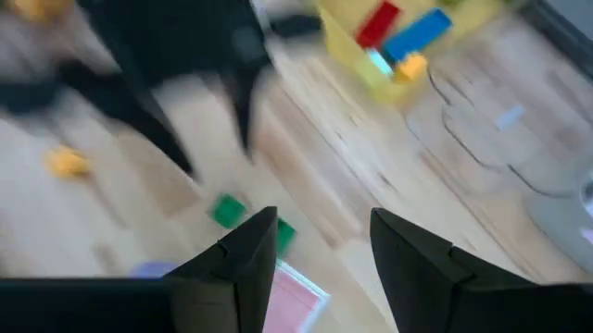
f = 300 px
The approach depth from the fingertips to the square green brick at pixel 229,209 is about 0.20 m.
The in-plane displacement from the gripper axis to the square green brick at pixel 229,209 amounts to 0.09 m left and 0.11 m down.
